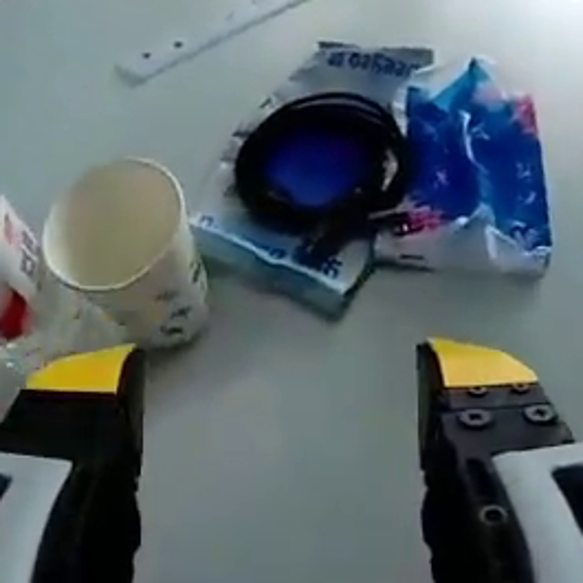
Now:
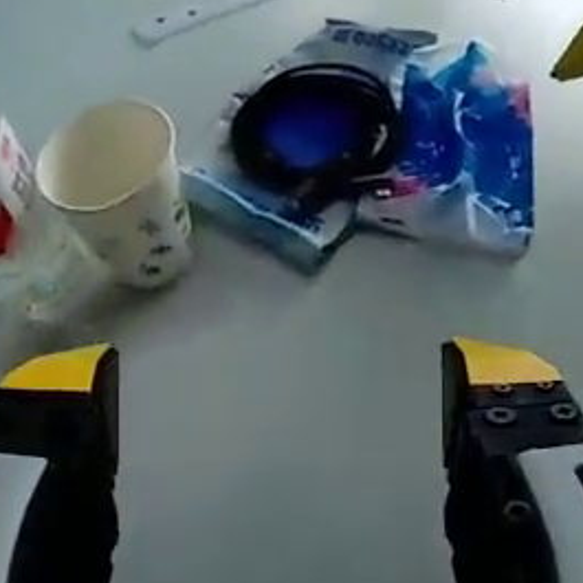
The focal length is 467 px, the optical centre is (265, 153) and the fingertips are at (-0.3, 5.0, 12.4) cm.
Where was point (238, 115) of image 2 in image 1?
[240, 156]
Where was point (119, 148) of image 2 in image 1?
[128, 216]
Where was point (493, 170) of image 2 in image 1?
[506, 191]
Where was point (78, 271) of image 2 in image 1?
[95, 336]
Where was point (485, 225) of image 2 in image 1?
[504, 252]
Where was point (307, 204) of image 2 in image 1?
[322, 246]
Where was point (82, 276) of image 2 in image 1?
[99, 340]
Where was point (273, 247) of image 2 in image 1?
[293, 295]
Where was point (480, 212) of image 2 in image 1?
[499, 240]
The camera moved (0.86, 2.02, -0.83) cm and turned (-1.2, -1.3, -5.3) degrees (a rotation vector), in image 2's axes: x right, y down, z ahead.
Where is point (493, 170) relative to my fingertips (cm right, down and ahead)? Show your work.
Match in image 1: (506, 191)
Lens distortion: too large to triangulate
Depth ≈ 25.7 cm
Right of the camera ≈ 13.7 cm
Down from the camera ≈ 1.1 cm
Offset = (right, down, depth) - fingertips = (13.7, 1.1, 25.7) - (-0.3, 5.0, 12.4) = (14.0, -3.9, 13.3) cm
Would closing now pinch that exact spot? no
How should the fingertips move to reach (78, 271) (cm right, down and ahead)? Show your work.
Match in image 1: (95, 336)
Lens distortion: too large to triangulate
Depth ≈ 23.6 cm
Right of the camera ≈ -10.3 cm
Down from the camera ≈ 6.5 cm
Offset = (right, down, depth) - fingertips = (-10.3, 6.5, 23.6) - (-0.3, 5.0, 12.4) = (-10.0, 1.5, 11.2) cm
Would closing now pinch that exact spot? no
